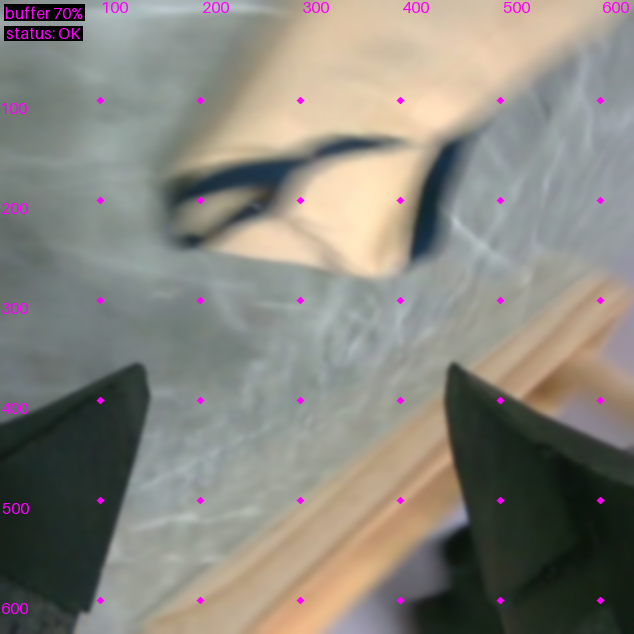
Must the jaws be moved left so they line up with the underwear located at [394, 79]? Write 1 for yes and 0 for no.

0

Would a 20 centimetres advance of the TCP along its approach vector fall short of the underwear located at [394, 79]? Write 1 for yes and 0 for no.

0

